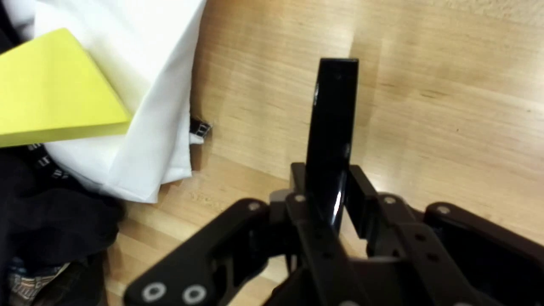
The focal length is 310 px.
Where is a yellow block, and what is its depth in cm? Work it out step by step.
Location: (55, 89)
Edges: (54, 30), (66, 139)
Size in the image = sqrt((66 - 54)^2 + (139 - 30)^2) = 110 px
Actual size ≈ 7.0 cm
Depth = focal length * actual size / size in the image = 310 * 7.0 / 110 = 19.7 cm
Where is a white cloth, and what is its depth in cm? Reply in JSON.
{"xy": [165, 102], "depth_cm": 19.7}
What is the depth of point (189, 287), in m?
0.081
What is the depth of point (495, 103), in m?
0.174
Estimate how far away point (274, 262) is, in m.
0.277
